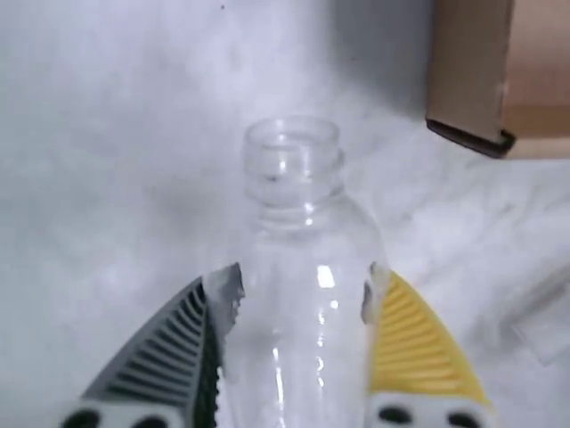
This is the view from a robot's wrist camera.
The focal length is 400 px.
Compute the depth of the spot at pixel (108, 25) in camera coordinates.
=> around 131 millimetres
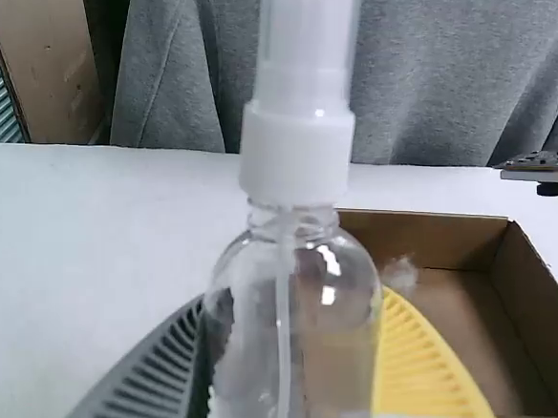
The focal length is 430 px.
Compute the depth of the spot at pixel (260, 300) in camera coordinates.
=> around 89 millimetres
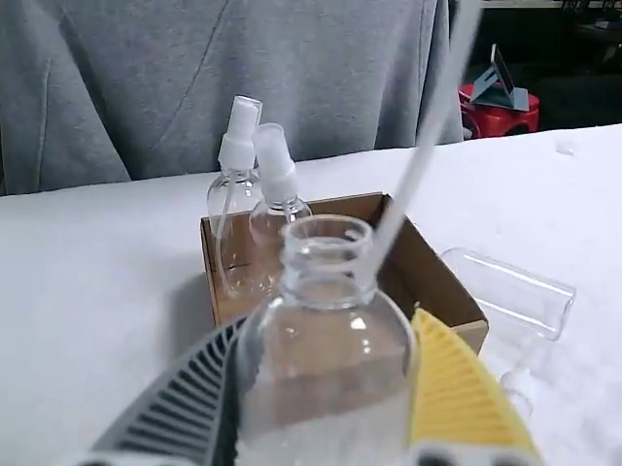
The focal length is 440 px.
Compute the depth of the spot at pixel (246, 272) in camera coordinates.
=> around 341 millimetres
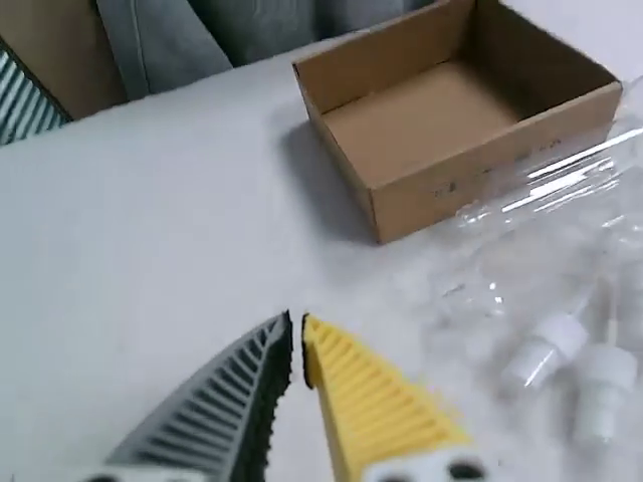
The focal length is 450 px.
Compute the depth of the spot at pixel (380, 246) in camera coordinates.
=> around 290 millimetres
